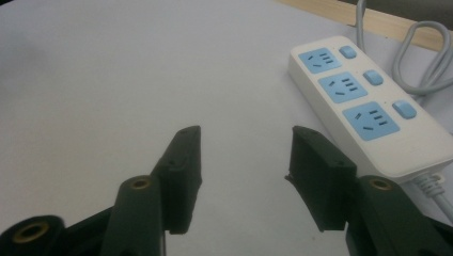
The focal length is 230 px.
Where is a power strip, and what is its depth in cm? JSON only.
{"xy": [384, 130], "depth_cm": 18.7}
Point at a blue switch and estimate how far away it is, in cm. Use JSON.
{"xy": [402, 106], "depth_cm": 19.4}
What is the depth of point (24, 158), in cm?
23.5
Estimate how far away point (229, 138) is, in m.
0.233
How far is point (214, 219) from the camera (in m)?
0.190
